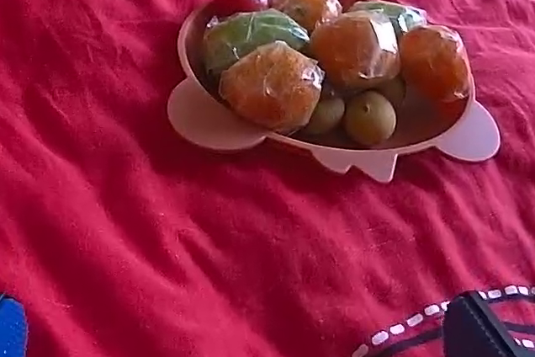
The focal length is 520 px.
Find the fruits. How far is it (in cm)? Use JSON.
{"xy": [360, 50], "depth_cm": 22.2}
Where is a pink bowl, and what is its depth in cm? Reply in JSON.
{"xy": [208, 118], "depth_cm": 22.1}
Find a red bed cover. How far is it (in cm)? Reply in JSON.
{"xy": [82, 210], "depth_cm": 19.2}
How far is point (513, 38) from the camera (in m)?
0.315
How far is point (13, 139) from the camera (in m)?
0.212
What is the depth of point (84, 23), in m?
0.263
